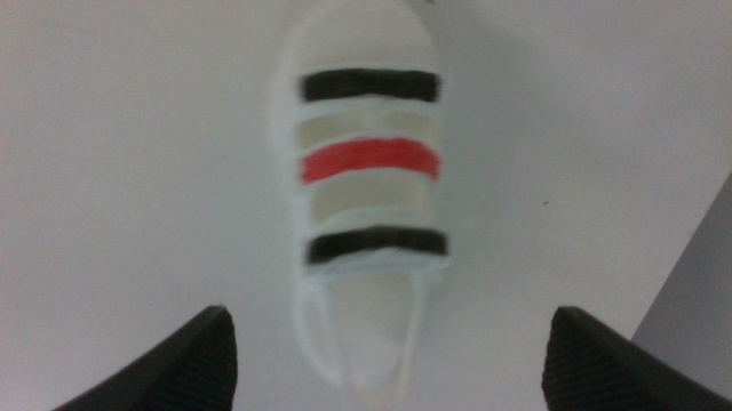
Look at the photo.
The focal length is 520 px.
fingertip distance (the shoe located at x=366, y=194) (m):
0.04
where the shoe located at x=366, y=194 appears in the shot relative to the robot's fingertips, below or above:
above
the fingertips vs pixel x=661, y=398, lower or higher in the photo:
higher
